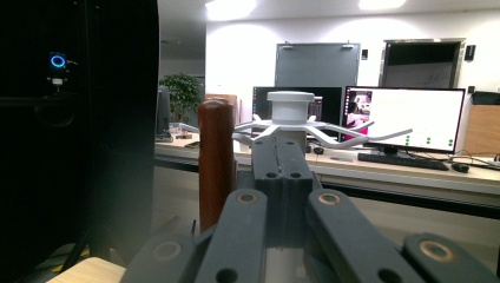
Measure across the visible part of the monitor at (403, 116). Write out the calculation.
Actual span ≈ 34.7 cm
Edges: (402, 149), (404, 89)
Span in pixels = √((404 − 402)² + (149 − 89)²) = 60 px
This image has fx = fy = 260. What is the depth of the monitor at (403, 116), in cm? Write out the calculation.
Depth = focal length × actual span / span in pixels = 260 × 34.7 / 60 = 150.4 cm
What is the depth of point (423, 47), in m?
3.915
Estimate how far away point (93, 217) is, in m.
1.417
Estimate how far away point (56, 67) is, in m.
1.278
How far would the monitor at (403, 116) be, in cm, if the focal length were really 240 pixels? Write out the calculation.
Depth = focal length × actual span / span in pixels = 240 × 34.7 / 60 = 138.8 cm
